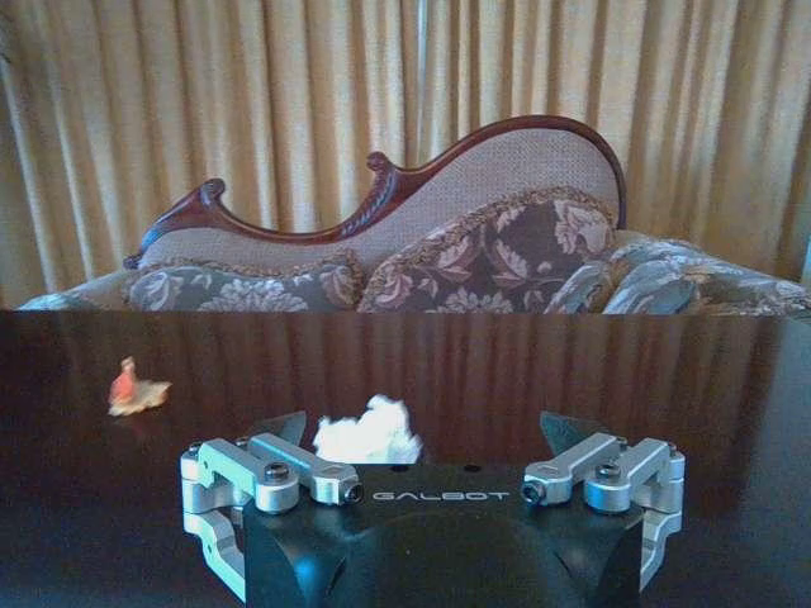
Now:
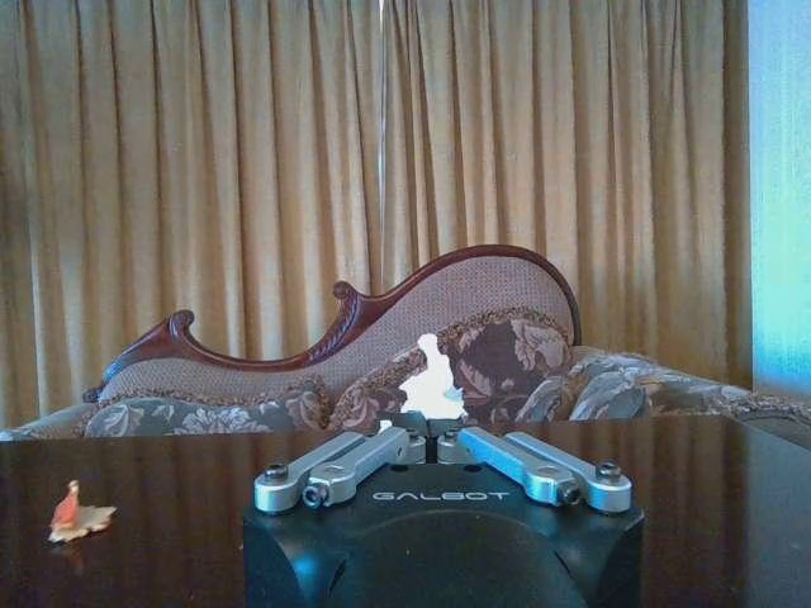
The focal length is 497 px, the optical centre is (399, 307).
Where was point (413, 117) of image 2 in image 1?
out of view
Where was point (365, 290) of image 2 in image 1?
[400, 162]
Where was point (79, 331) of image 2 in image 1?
[113, 197]
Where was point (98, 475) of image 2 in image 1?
[146, 347]
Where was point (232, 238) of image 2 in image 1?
[260, 101]
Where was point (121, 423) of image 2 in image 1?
[162, 290]
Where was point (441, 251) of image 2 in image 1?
[483, 120]
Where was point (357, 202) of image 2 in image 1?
[394, 61]
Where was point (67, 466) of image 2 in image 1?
[118, 337]
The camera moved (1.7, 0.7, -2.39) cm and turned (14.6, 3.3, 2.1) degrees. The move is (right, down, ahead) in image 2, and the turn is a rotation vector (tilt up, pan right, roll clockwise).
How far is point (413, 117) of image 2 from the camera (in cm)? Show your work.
In image 1: out of view, so can't triangulate
Depth by eye ≈ 216.4 cm
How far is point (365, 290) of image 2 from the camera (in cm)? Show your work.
In image 1: (400, 162)
Lens distortion: small
With the camera's turn undone = (400, 162) rotated by (-14.6, -3.3, -2.1) degrees = (369, 293)
Disparity in x = 369 - 365 = 4 px, too small to triangulate
Depth by eye ≈ 215.1 cm
